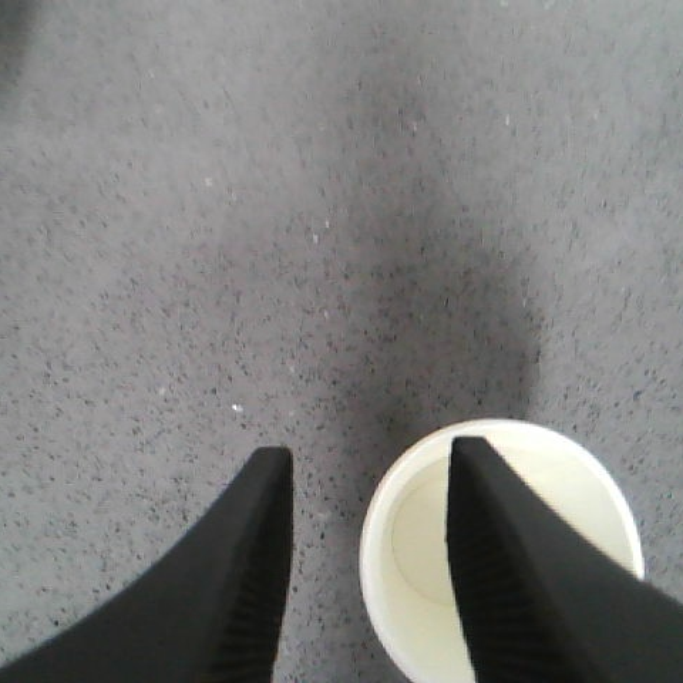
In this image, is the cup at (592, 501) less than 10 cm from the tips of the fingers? no
